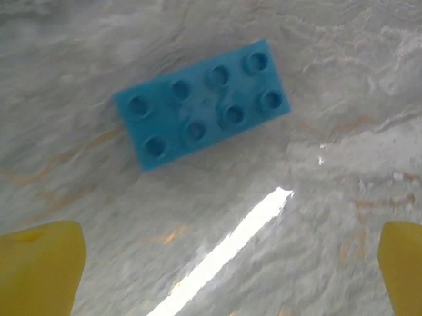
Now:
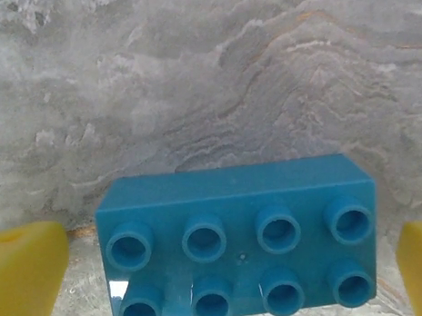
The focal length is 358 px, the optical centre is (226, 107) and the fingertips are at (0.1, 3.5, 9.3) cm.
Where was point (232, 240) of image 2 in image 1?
[197, 90]
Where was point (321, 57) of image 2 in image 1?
out of view
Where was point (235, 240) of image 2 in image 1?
[199, 91]
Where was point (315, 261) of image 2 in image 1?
[247, 92]
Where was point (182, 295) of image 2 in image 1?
[176, 135]
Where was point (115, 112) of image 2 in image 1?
[107, 52]
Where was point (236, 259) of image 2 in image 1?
[202, 104]
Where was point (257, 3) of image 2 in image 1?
out of view
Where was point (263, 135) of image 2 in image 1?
[201, 46]
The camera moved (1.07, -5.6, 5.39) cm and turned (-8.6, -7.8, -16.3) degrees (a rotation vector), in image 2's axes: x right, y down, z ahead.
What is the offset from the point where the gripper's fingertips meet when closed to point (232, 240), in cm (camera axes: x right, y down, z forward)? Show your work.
Match in image 1: (197, 90)
Lens distortion: small
Corrected for the turn = (197, 90) rotated by (8.6, 7.8, 16.3) degrees = (259, 35)
Shift in y = 35 - 240 = -205 px
Pixels from centre = 35 - 107 = -72 px
Depth = (focal length · move down - pixels from centre · move ahead) / shift = (358 · (-5.6) - (-72) · 5.39) / (-205) = (-2004.8 - (-388.08)) / (-205) = -1616.72 / (-205) = 7.9 cm
Right of the camera = (x - centre x) · depth / focal length = (232 - 226) · 7.9 / 358 = 0.1 cm
Down from the camera = (y - centre y) · depth / focal length = (240 - 107) · 7.9 / 358 = 2.9 cm
Offset = (right, down, depth) - fingertips = (0.1, 2.9, 7.9) - (0.1, 3.5, 9.3) = (0.0, -0.6, -1.4) cm
Is that point where the fingertips would close? maybe
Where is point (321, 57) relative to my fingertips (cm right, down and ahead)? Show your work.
Match in image 1: out of view, so can't triangulate
Depth ≈ 9.3 cm
Right of the camera = (x - centre x) · depth / focal length = (321 - 226) · 9.3 / 358 = 2.5 cm
Down from the camera = (y - centre y) · depth / focal length = (57 - 107) · 9.3 / 358 = -1.3 cm
Offset = (right, down, depth) - fingertips = (2.5, -1.3, 9.3) - (0.1, 3.5, 9.3) = (2.4, -4.8, 0.0) cm
Is that point where the fingertips would close? no
